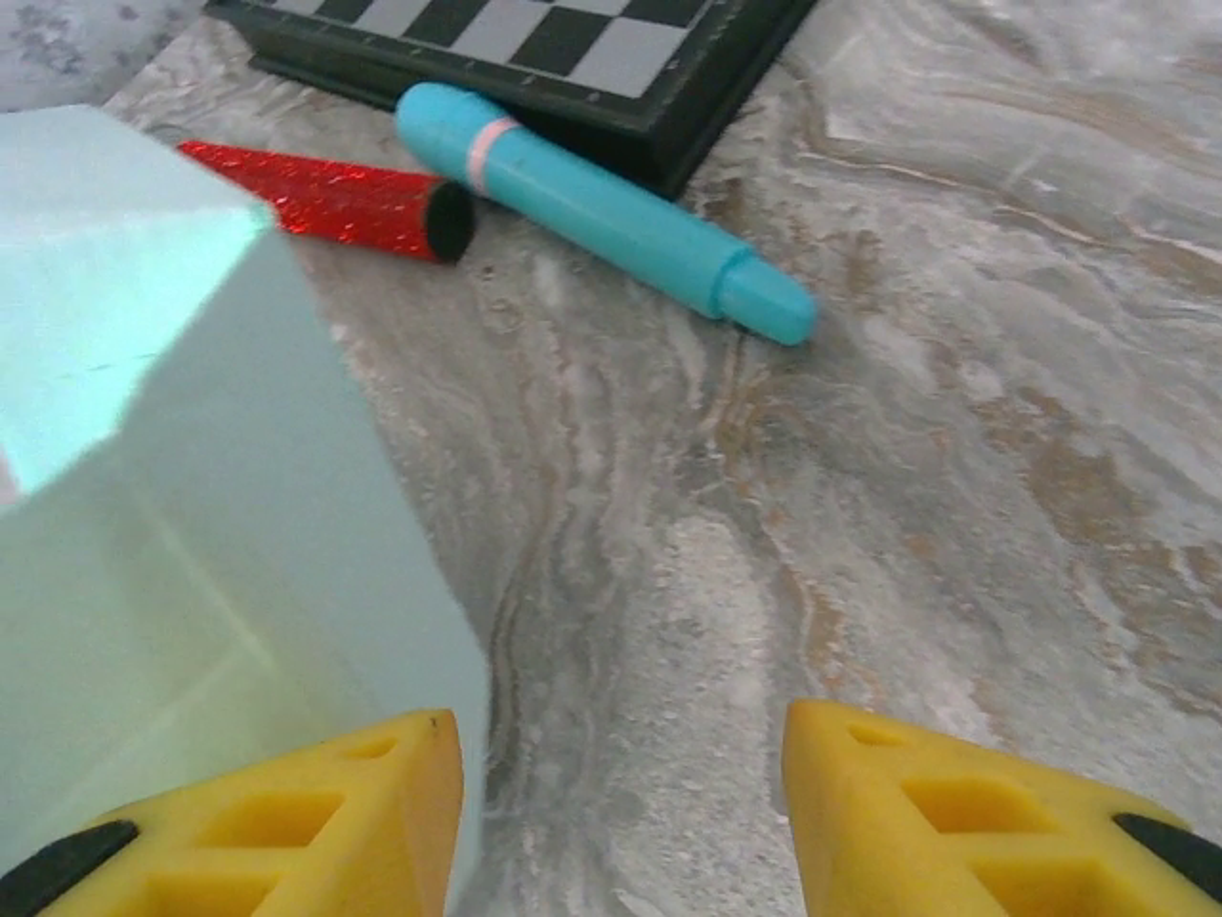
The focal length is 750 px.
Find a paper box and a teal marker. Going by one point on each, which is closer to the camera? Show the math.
Paper box: pixel (134, 319), depth ~ 9.3 cm
Teal marker: pixel (451, 128), depth ~ 34.5 cm
Comparison: 9.3 < 34.5
Answer: paper box
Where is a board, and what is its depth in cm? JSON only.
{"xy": [634, 85], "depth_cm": 31.8}
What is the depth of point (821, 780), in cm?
7.8
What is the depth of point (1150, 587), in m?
0.22
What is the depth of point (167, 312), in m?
0.09
